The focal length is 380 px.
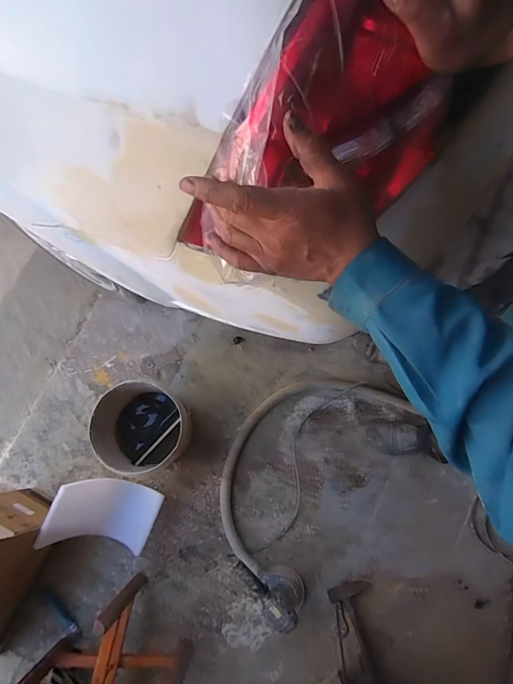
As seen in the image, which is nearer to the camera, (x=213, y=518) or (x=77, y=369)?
(x=213, y=518)

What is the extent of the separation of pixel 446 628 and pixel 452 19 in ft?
4.883

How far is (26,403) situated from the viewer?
133.1 cm

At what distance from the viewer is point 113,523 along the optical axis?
1162 mm

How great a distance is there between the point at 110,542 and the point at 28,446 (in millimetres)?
426

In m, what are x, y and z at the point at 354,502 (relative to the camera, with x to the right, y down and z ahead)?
(0.326, 0.534, 1.229)

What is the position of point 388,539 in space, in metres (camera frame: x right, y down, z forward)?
(0.432, 0.649, 1.207)

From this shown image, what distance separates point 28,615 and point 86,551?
0.808 feet

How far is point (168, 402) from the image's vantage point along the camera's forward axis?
3.953 ft

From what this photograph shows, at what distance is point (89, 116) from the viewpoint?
0.446 m

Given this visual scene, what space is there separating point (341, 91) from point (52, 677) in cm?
147.4

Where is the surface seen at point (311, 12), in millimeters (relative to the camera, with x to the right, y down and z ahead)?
(44, -264, 323)

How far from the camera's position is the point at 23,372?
1354mm

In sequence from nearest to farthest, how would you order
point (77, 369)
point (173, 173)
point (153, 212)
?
point (173, 173) < point (153, 212) < point (77, 369)

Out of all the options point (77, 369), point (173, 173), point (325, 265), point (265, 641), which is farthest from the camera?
point (77, 369)

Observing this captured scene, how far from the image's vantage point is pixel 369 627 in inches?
44.44

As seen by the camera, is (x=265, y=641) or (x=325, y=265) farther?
(x=265, y=641)

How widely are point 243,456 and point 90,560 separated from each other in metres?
0.580

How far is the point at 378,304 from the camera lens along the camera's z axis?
1.133 feet

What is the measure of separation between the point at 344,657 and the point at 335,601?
0.476 ft

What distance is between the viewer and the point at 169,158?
0.440m

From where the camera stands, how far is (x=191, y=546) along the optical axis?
1.201 metres
